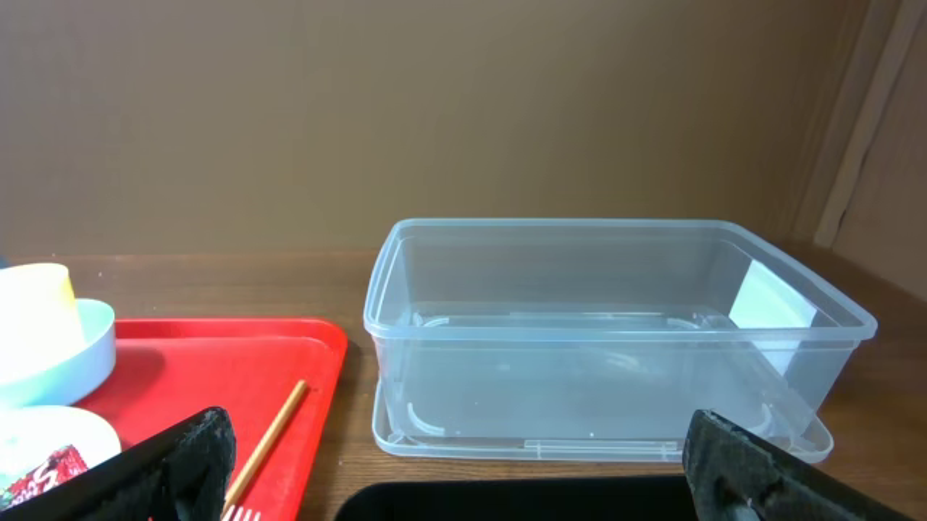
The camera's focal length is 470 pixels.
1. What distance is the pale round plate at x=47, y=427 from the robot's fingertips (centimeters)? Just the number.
37
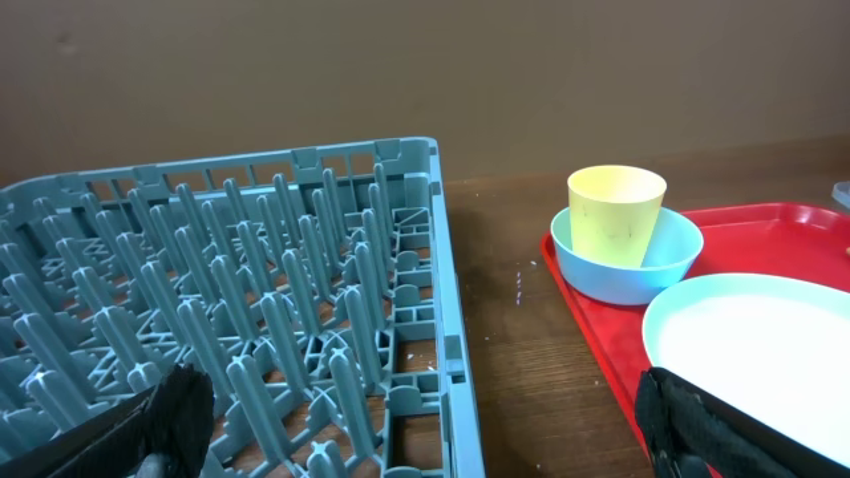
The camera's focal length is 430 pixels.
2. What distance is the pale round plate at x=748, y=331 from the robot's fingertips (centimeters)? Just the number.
32
